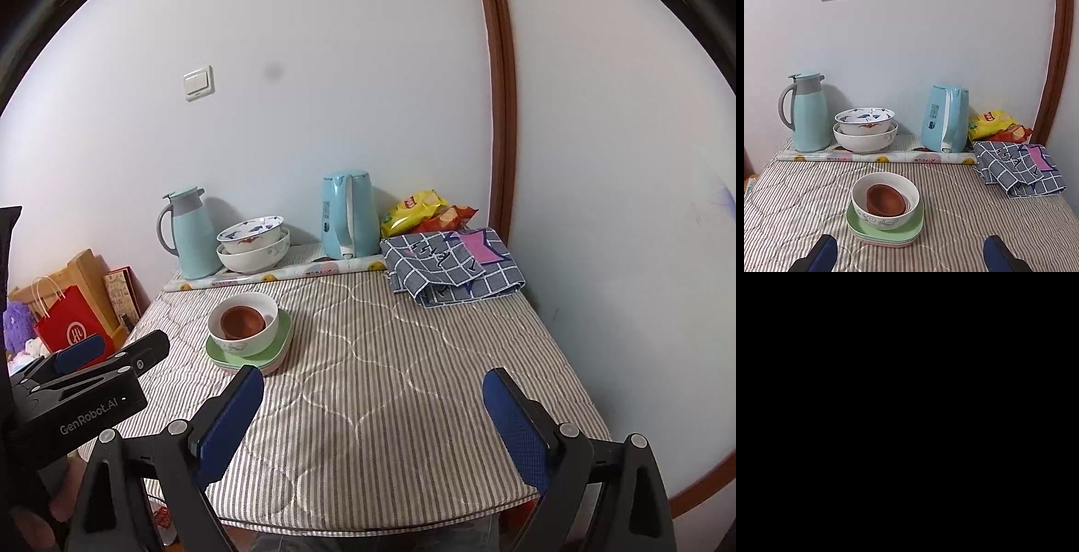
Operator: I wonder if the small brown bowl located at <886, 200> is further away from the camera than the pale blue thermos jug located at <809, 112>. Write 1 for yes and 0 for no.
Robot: 0
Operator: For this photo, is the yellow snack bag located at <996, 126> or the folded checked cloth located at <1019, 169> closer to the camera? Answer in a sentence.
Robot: The folded checked cloth is nearer the lens.
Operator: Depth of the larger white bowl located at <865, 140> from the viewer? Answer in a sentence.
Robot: It's about 55.4 centimeters away.
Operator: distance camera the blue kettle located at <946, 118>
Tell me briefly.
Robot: 58.8 centimeters from the camera.
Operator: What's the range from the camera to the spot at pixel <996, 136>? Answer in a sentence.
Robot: It's 66.6 centimeters away.
